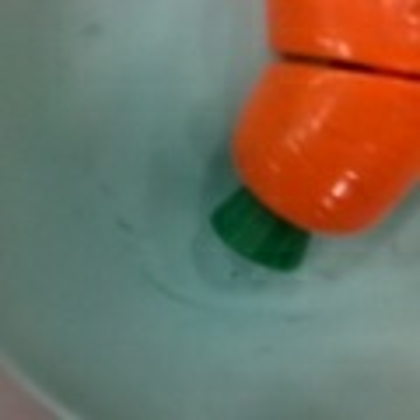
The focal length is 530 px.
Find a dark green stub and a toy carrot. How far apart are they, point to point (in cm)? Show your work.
Dark green stub: at (264, 239), depth ≈ 10.9 cm
Toy carrot: at (327, 141), depth ≈ 9.4 cm
Difference across the image ≈ 2.0 cm
Depth difference = 10.9 - 9.4 = 1.5 cm
Straight-line distance = √(difference across the image² + depth difference²) = √(2.0² + 1.5²) = 2.5 cm
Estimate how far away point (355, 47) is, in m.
0.091
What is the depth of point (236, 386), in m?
0.107
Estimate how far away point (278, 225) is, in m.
0.108
